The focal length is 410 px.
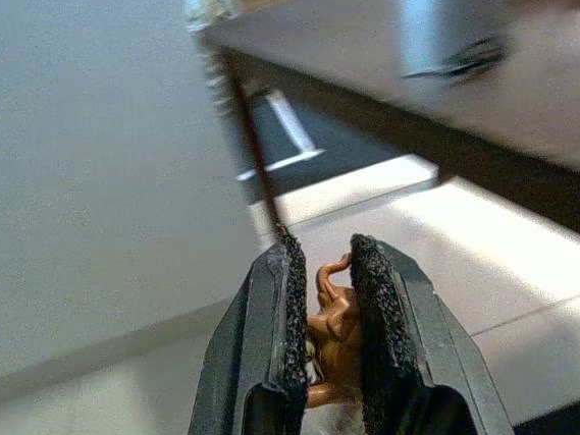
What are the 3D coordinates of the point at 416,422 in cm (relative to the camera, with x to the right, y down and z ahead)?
(2.1, 3.5, 7.2)

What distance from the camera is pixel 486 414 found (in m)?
0.06

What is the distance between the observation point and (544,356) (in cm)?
86.6

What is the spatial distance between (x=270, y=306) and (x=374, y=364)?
0.02 metres

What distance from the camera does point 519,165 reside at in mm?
251

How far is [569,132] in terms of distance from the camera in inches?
9.73

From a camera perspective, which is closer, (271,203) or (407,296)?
(407,296)

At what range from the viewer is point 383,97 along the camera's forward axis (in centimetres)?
33.2

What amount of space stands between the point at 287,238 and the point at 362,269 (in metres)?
0.02

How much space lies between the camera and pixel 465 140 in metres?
0.28

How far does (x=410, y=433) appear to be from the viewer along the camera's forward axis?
7.5 centimetres

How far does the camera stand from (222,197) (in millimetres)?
916

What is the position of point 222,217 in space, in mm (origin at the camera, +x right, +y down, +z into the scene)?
(-153, 0, 945)

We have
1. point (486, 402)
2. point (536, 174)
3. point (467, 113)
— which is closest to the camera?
point (486, 402)

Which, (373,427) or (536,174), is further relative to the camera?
(536,174)

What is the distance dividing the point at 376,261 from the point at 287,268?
0.02m

